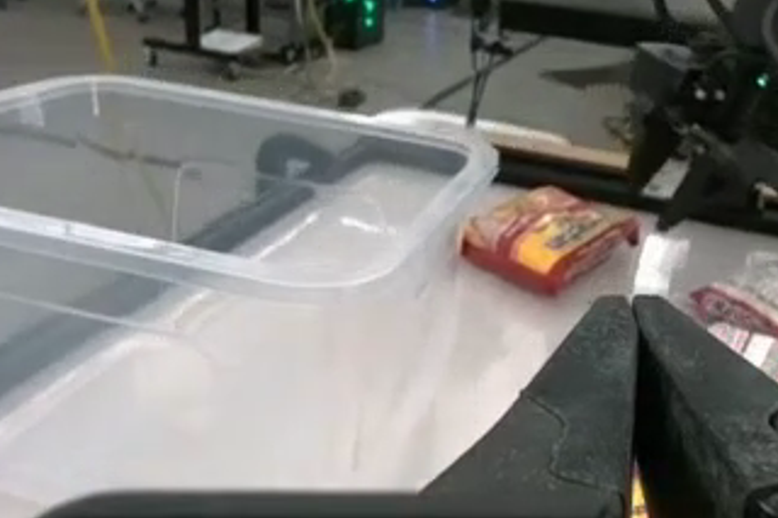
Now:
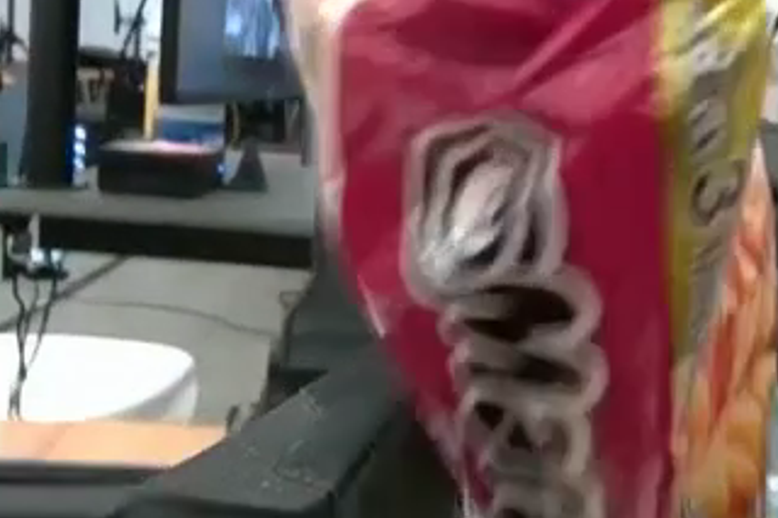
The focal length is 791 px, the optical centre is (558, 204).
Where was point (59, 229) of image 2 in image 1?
[509, 13]
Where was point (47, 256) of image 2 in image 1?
[500, 33]
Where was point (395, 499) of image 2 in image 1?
on the gripper
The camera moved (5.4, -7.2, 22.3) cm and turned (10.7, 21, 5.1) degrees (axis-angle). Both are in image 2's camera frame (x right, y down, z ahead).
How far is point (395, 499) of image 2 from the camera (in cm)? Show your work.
Match in image 1: it moves with the camera, so can't triangulate
Depth by eye ≈ 7.3 cm
